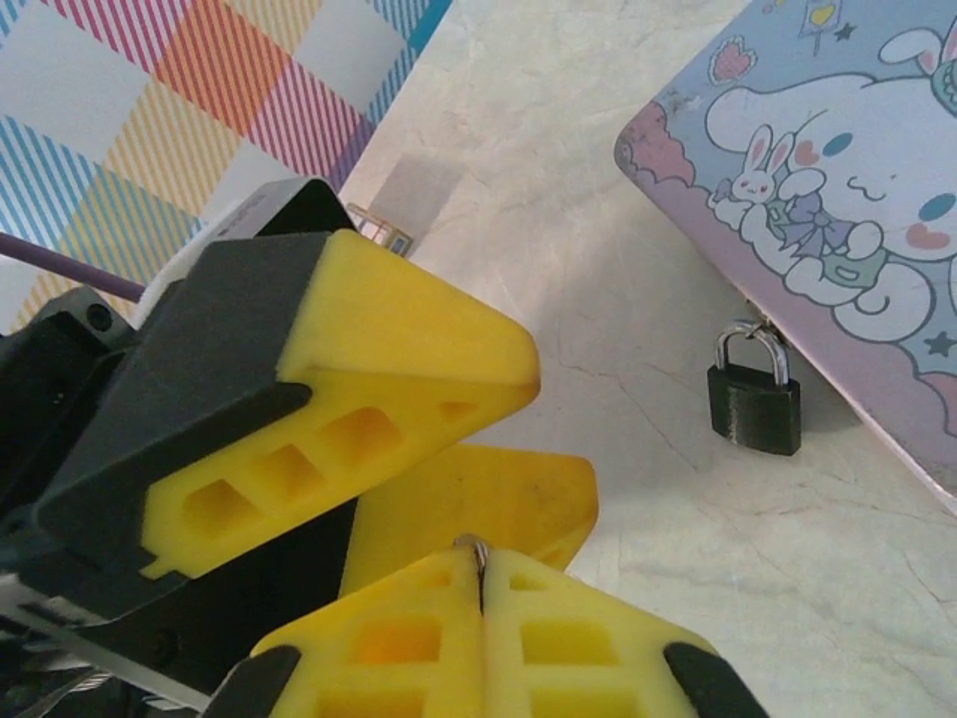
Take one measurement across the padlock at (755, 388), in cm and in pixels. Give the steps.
True size ≈ 3.1 cm
Endpoints: (709, 388), (799, 388)
Size in the image = 799 − 709 = 90 px
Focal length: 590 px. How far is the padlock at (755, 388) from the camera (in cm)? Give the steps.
Distance from the camera = focal length × true size ÷ size in the image = 590 × 3.1 ÷ 90 = 20.3 cm
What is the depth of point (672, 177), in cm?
20.2
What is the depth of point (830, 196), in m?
0.164
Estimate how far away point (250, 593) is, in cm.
11.5
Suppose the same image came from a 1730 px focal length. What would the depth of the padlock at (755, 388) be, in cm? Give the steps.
Distance from the camera = focal length × true size ÷ size in the image = 1730 × 3.1 ÷ 90 = 59.6 cm
